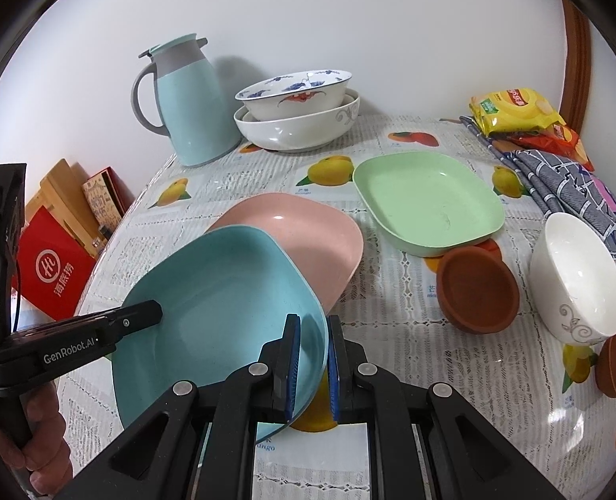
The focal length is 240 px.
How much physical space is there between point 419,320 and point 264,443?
14.0 cm

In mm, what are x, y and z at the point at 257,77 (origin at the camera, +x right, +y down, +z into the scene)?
(-100, -341, 387)

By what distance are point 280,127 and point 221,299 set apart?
0.23 meters

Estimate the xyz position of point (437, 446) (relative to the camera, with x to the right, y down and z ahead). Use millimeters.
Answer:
(34, 52, 42)

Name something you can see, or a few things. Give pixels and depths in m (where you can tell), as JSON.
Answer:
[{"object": "red box", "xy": [54, 271]}, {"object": "pink plate", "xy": [307, 231], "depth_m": 0.222}, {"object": "small white bowl", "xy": [574, 275]}, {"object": "checked cloth", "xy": [557, 184]}, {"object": "pale blue jug", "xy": [188, 105], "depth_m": 0.307}, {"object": "brown saucer", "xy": [478, 295], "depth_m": 0.152}]

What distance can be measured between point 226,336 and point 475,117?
1.658 feet

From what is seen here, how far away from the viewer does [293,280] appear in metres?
0.13

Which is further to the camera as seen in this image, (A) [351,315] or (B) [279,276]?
(A) [351,315]

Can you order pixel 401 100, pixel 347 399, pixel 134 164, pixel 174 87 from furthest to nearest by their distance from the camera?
pixel 134 164 → pixel 401 100 → pixel 174 87 → pixel 347 399

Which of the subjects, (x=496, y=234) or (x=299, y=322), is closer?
(x=299, y=322)

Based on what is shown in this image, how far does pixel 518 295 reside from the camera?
12.7cm

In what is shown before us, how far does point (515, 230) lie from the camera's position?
0.639 ft

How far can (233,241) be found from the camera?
0.16 meters

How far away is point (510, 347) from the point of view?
0.13 meters

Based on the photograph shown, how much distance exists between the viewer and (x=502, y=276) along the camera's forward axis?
5.70 inches

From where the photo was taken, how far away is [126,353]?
11.8 centimetres

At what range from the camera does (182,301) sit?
0.16m

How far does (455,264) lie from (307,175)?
195 mm
